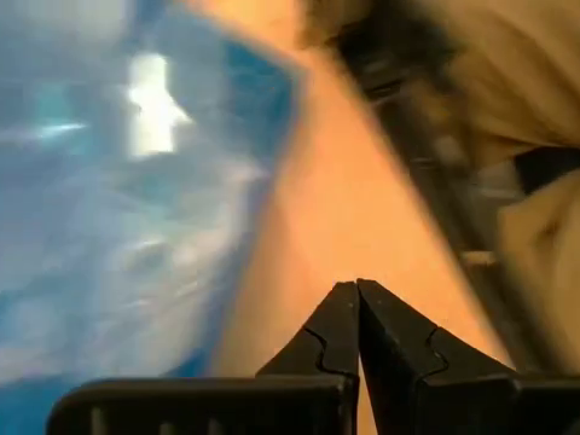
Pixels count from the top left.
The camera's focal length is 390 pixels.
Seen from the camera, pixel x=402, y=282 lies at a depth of 5in.
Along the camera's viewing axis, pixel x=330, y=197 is 6in out.
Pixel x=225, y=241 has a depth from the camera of 5in.
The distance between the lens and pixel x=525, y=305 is 5in.
